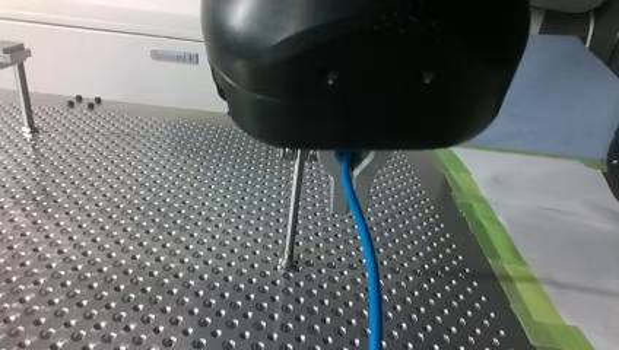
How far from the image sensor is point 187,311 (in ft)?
1.088

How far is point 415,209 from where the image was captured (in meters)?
0.522

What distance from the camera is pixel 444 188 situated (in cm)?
58.6

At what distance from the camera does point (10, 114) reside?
62.1cm

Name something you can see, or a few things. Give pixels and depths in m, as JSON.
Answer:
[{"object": "thin post", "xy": [292, 209], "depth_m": 0.370}]

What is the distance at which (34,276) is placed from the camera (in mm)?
344

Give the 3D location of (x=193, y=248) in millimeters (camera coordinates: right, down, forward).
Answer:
(-109, 54, 400)

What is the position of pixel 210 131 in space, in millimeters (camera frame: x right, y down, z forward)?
(-153, -84, 657)

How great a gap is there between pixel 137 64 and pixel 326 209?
859mm

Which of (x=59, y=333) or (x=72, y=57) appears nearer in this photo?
(x=59, y=333)

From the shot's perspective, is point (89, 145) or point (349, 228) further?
point (89, 145)

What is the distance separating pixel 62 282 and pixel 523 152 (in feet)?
2.387

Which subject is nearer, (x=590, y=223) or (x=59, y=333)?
(x=59, y=333)

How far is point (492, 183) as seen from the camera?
0.630m

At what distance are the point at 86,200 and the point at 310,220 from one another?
0.227m

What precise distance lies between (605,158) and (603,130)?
0.315 ft

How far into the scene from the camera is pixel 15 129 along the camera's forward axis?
1.903 ft

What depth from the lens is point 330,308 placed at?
0.354 meters
